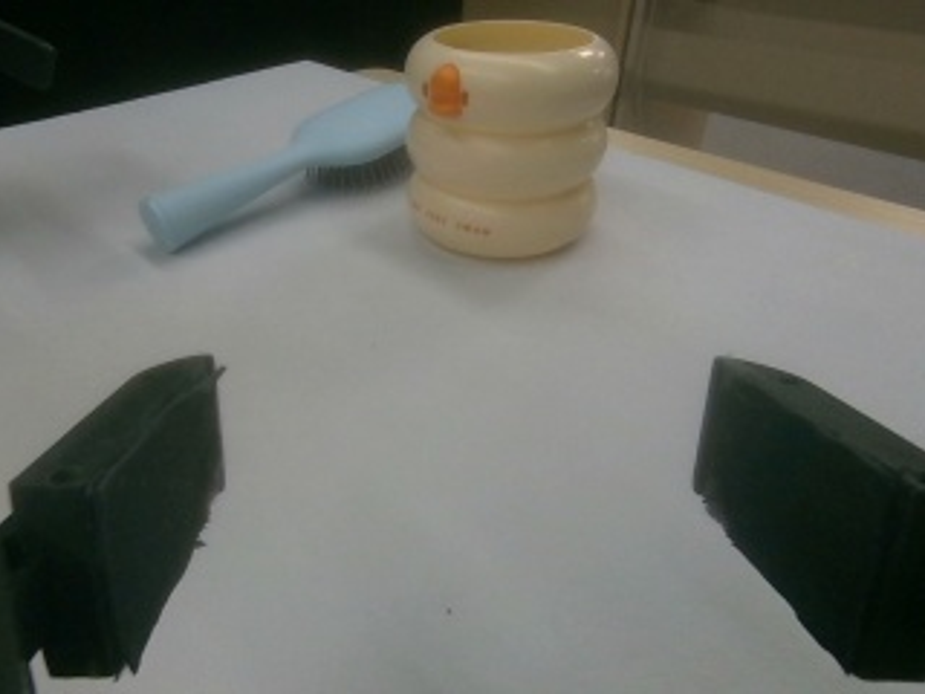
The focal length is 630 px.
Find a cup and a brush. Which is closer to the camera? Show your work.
Cup: pixel (513, 79), depth ~ 26.8 cm
Brush: pixel (348, 143), depth ~ 37.4 cm
Compare the depths: 26.8 < 37.4
Closer: cup
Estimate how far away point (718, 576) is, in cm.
18.4
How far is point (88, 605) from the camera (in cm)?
6.5
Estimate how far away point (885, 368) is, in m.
0.258
